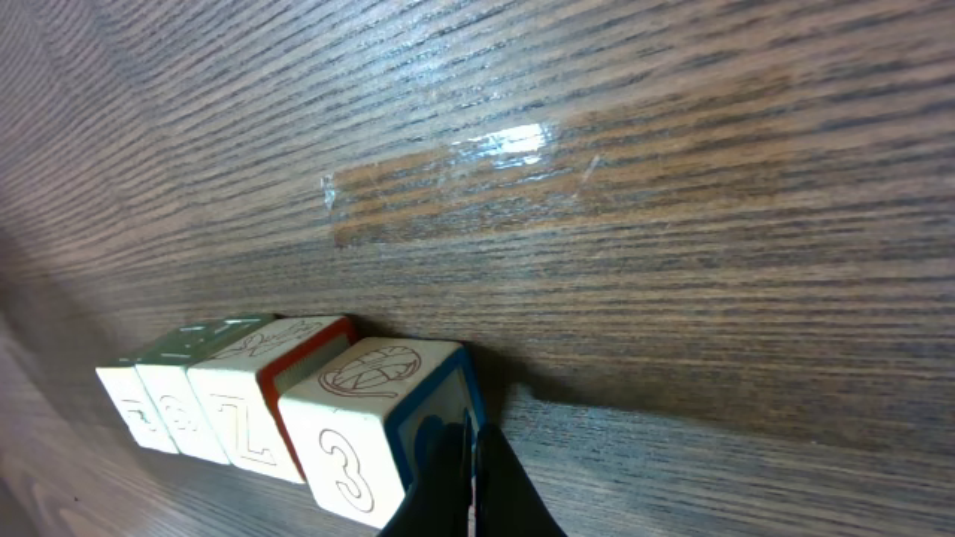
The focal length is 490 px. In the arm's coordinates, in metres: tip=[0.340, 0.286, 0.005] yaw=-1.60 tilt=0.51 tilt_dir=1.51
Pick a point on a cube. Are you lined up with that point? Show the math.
Cube: at (366, 410)
Going straight down, the gripper lands at: (504, 402)
Error right in the image ~ -0.014 m
Error up in the image ~ 0.012 m
Image right, in the arm's axes = (cos(yaw), sin(yaw)) = (cos(-1.60), sin(-1.60)) = (-0.029, -1.000)
Image up, in the arm's axes = (-sin(yaw), cos(yaw)) = (1.000, -0.029)
Move = error right * image right + error up * image up = -0.014 * (-0.029, -1.000) + 0.012 * (1.000, -0.029) = (0.012, 0.014) m
New position = tip + move = (0.340, 0.286) + (0.012, 0.014) = (0.352, 0.300) m
Length of the move = sqrt(0.012**2 + 0.014**2) = 0.018 m
Lined up (within 0.02 m)? 0.018 < 0.02, so yes
